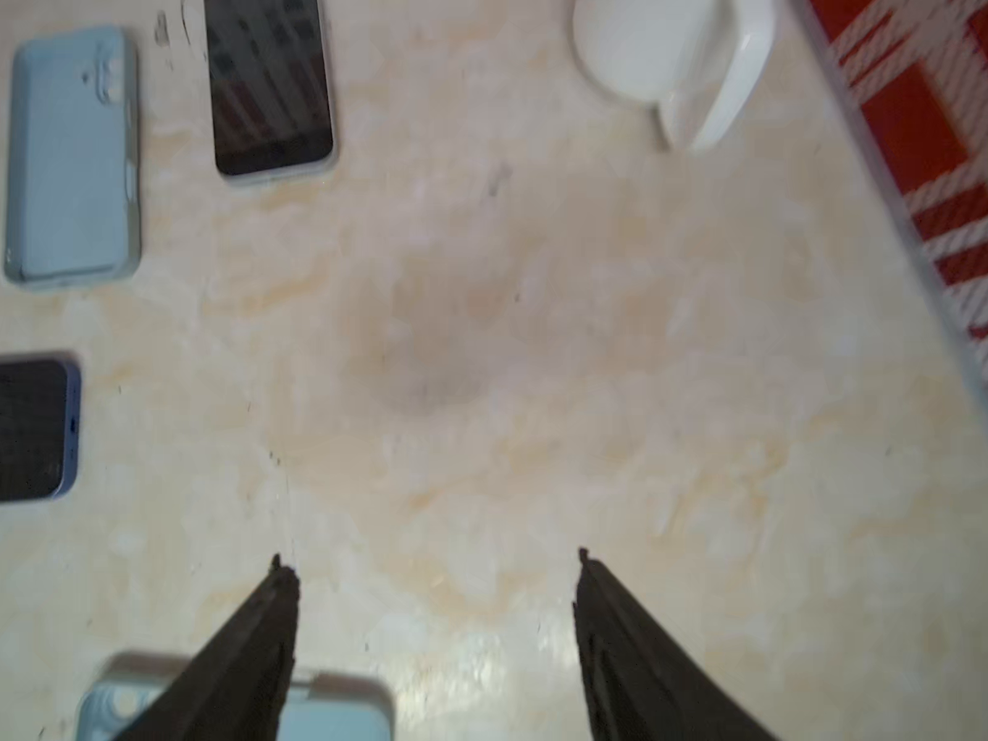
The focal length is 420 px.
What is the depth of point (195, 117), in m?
0.253
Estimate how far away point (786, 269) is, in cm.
22.7
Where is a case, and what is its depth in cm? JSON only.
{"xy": [72, 209], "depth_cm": 24.4}
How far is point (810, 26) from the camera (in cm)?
24.9
